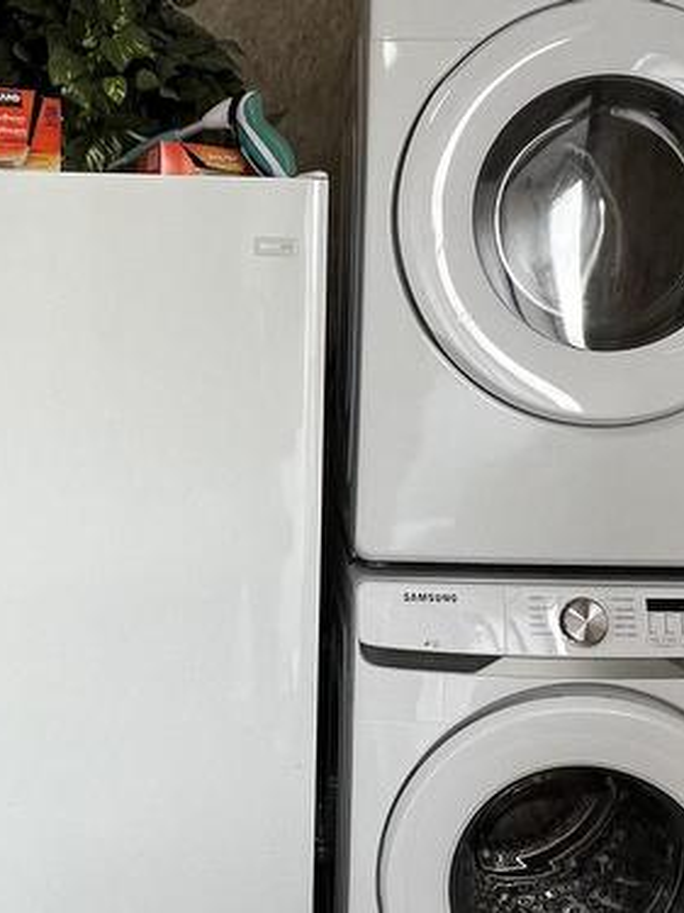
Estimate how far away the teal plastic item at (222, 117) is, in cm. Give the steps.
Edge pixels: (109, 165), (297, 173)
True size ≈ 24.9 cm
Size in the image = √((297 - 109)² + (173 - 165)²) = 188 px
Focal length ≈ 940 px
Distance from the camera = focal length × true size / size in the image = 940 × 24.9 / 188 = 124.5 cm
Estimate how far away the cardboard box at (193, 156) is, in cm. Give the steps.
Edge pixels: (134, 167), (249, 167)
True size ≈ 15.1 cm
Size in the image = 249 - 134 = 115 px
Distance from the camera = focal length × true size / size in the image = 940 × 15.1 / 115 = 123.4 cm
